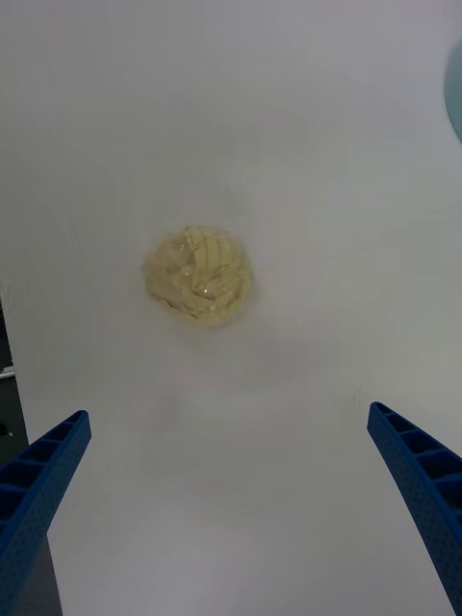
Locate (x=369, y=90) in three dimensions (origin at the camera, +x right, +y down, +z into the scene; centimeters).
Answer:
(11.3, -17.5, 29.8)

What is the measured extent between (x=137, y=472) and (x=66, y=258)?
0.157 metres

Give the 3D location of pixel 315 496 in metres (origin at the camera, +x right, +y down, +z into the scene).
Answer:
(0.064, 0.134, 0.272)

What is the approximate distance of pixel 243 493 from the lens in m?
0.267

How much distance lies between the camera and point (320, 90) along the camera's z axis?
29.4 centimetres

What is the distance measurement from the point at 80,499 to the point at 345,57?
38.6 cm

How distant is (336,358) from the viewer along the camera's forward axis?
281 mm

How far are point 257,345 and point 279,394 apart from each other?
1.54 inches

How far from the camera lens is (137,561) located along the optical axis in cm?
25.7

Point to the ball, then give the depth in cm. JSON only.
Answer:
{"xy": [199, 274], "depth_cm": 21.8}

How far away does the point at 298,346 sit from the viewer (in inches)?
10.95

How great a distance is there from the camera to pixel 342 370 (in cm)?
28.1

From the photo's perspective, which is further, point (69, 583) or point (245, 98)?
point (245, 98)

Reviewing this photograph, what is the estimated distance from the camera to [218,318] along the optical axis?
0.239 metres

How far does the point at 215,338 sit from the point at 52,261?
0.415 feet

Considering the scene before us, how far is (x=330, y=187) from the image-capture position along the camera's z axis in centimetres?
28.9
